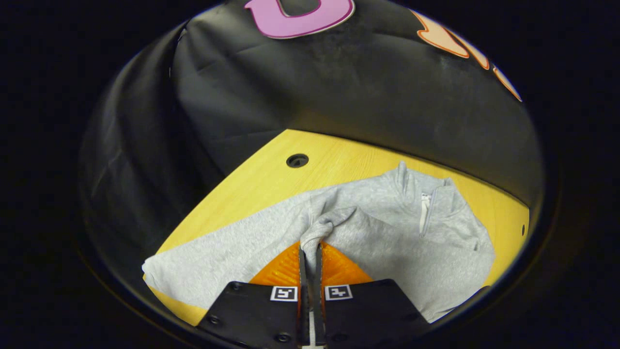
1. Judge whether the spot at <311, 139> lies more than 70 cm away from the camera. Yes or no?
no
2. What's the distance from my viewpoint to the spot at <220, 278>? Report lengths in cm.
16.2
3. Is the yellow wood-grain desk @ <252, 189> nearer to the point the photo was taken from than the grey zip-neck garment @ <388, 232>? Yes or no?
no
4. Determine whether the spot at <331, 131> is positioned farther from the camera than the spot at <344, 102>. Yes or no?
yes
